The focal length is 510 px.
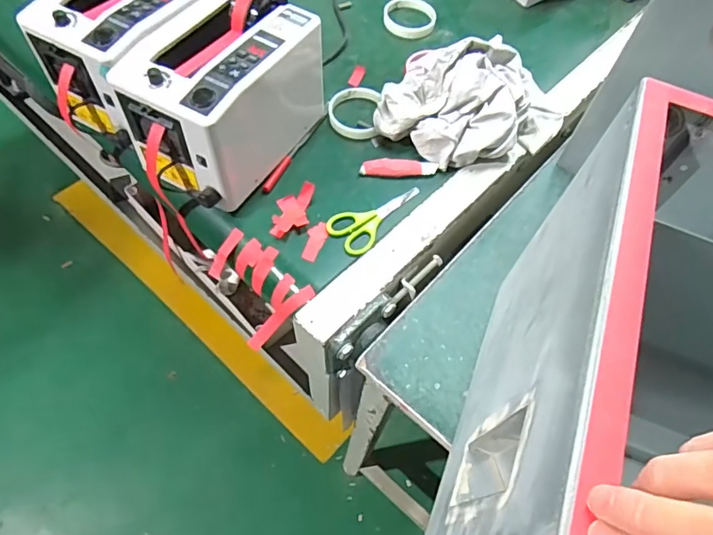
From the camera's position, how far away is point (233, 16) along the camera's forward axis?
594 millimetres

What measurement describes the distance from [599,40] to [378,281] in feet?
1.944

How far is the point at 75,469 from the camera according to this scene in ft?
3.828

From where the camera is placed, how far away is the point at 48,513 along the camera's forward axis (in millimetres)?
1132

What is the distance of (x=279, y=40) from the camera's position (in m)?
0.569

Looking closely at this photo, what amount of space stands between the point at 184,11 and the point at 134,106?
5.12 inches

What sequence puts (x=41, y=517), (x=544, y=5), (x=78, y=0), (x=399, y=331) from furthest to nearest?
(x=41, y=517)
(x=544, y=5)
(x=78, y=0)
(x=399, y=331)

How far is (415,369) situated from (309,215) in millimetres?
228

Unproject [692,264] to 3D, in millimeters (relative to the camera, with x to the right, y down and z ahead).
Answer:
(299, -2, 432)

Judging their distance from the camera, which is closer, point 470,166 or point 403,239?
point 403,239

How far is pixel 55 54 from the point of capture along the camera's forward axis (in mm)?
587

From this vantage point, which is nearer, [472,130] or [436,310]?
[436,310]

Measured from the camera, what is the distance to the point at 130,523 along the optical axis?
112.8cm

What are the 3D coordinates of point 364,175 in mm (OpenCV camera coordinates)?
(11, -120, 664)

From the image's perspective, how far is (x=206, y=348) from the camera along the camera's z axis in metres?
1.318

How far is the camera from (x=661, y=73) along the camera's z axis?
0.516m

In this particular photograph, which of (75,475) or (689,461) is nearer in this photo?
(689,461)

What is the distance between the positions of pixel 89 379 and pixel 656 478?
1.361 metres

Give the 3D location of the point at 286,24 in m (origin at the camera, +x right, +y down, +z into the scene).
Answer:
(-0.078, -0.277, 0.587)

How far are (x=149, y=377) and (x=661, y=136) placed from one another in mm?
1262

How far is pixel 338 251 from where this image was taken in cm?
60.1

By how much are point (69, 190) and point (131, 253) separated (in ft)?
1.082

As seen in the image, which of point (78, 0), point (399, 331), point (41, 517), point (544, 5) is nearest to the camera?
point (399, 331)
